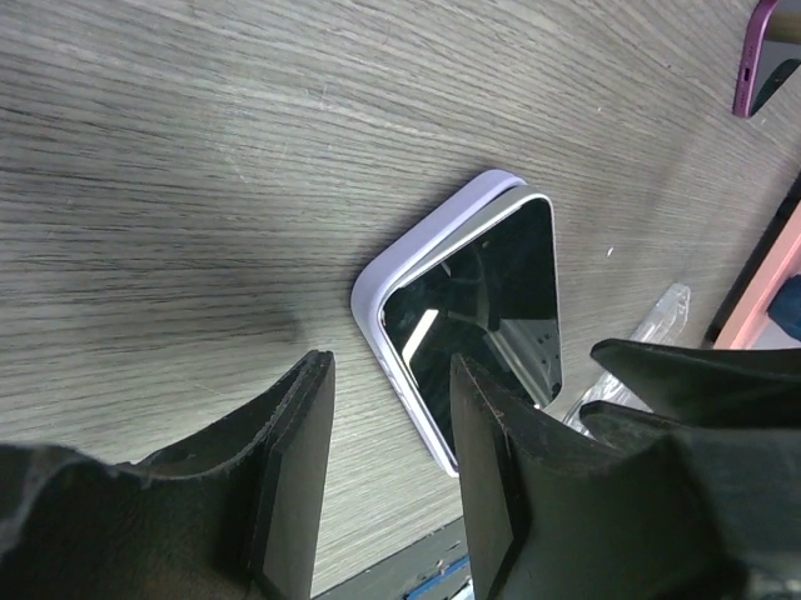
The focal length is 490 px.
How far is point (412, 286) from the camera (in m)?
0.150
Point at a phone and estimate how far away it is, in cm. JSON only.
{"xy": [466, 286], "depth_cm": 16.6}
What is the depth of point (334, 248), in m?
0.142
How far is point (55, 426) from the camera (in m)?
0.113
